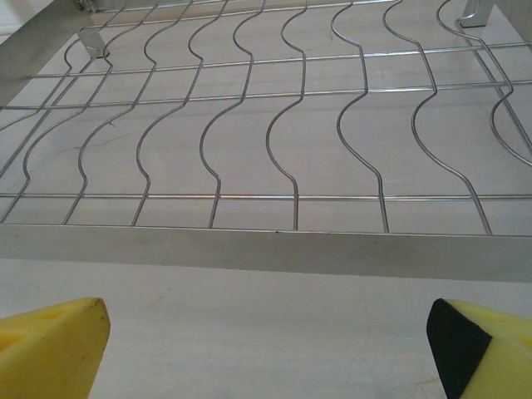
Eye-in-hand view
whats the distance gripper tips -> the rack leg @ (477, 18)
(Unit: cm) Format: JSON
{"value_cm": 28.7}
